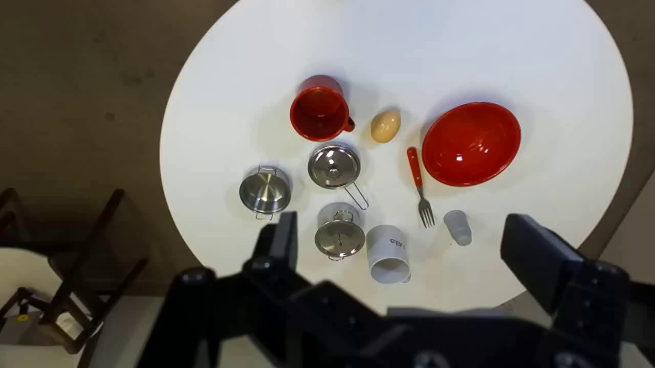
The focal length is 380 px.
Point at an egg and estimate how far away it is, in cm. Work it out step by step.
Position in the image: (385, 124)
Edges: (385, 111), (385, 142)
Span in pixels = 142 - 111 = 31 px
Physical span ≈ 5.3 cm
Distance = focal length · physical span / span in pixels = 380 · 5.3 / 31 = 65.0 cm
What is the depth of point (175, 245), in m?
2.036
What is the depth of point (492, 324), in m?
0.095
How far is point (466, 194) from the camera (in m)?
0.762
